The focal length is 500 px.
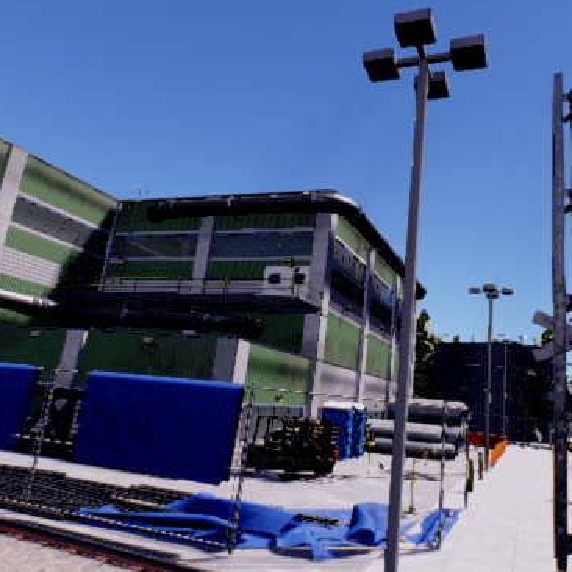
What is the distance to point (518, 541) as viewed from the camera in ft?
37.9

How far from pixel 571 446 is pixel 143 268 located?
27.1 meters

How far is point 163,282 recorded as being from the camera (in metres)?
33.5

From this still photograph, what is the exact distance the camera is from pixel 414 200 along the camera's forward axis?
909 centimetres

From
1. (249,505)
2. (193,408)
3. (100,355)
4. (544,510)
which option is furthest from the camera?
(100,355)

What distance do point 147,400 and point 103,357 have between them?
42.8 feet

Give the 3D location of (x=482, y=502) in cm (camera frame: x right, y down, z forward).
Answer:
(672, 737, 1636)

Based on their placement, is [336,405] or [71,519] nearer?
[71,519]

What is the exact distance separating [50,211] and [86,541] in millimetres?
27032

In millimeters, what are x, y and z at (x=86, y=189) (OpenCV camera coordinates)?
(-12626, -6252, 34466)

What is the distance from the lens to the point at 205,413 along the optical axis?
10637 mm

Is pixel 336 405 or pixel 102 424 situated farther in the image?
pixel 336 405

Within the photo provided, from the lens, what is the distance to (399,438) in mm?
8204

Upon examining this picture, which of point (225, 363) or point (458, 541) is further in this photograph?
point (225, 363)

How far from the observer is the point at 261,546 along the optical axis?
411 inches

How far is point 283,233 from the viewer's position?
30.5m

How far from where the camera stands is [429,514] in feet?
44.2

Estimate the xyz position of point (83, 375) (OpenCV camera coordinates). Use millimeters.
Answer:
(-8744, 3972, 23665)

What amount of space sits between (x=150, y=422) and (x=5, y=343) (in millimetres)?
18441

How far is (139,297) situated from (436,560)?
23.3 m

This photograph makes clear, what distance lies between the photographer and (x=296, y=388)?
2566cm

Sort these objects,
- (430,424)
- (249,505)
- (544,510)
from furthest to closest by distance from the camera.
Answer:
(430,424) → (544,510) → (249,505)

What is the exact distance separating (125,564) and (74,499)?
4.80 meters
